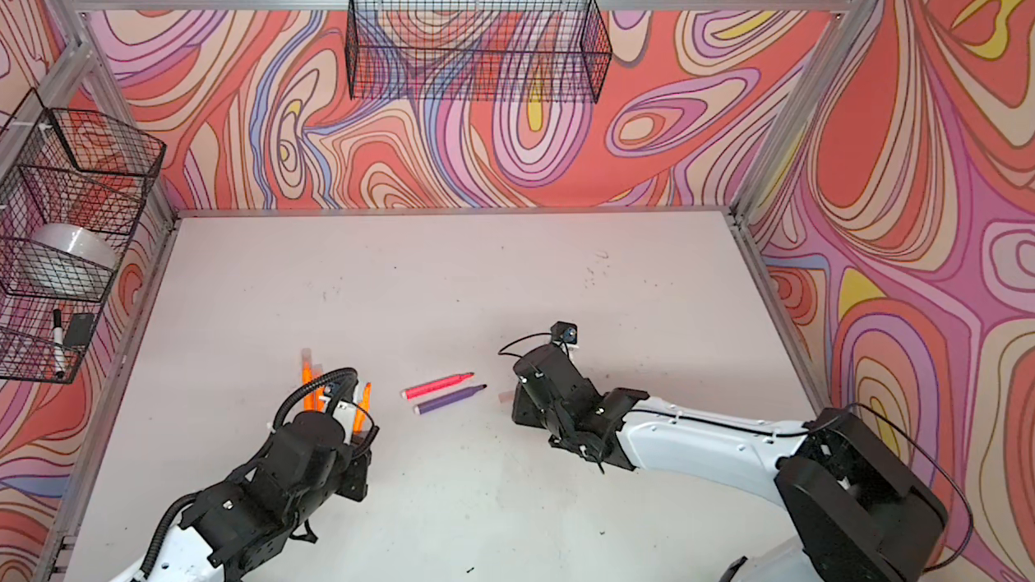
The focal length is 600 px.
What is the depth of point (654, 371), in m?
1.01
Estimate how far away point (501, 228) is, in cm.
128.4
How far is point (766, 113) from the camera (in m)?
1.12
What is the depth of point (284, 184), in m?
1.23
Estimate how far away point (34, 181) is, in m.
0.76
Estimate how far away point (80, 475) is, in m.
0.93
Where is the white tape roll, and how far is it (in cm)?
(76, 247), 74.7 cm
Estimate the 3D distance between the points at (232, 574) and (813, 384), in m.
0.98
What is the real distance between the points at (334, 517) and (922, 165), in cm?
94.8
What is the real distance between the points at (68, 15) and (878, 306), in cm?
130.2
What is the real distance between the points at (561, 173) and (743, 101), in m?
0.35
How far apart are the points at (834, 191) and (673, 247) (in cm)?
28.1
